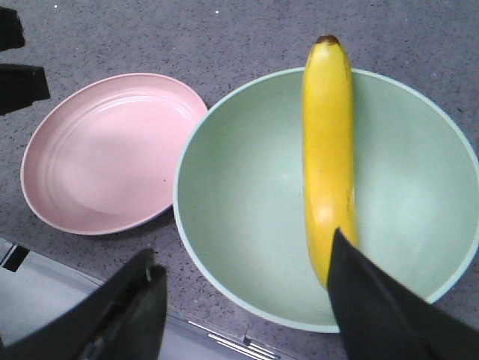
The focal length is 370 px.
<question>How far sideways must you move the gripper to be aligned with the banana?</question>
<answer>Right by 6.5 centimeters</answer>
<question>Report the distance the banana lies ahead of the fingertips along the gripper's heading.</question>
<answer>~16.6 centimeters</answer>
